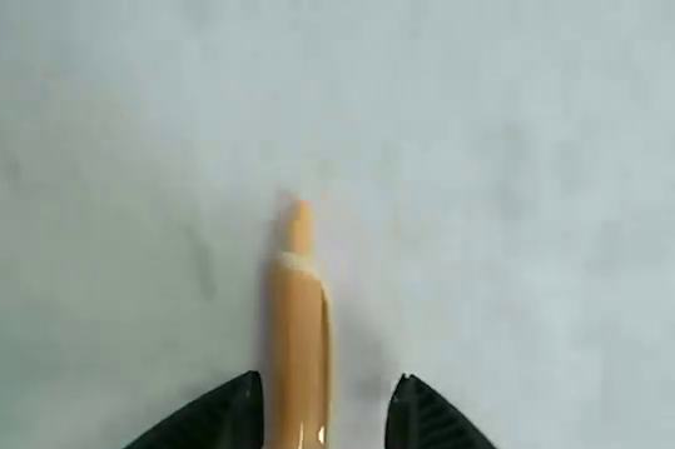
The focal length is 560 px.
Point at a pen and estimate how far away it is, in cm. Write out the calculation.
Pixel: (296, 363)
Edges: (266, 399), (331, 401)
Apparent size = √((331 - 266)² + (401 - 399)²) = 65 px
Real size ≈ 1.6 cm
Distance = focal length × real size / apparent size = 560 × 1.6 / 65 = 13.8 cm
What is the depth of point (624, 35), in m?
0.128
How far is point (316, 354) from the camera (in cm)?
13.5
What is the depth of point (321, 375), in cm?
13.7
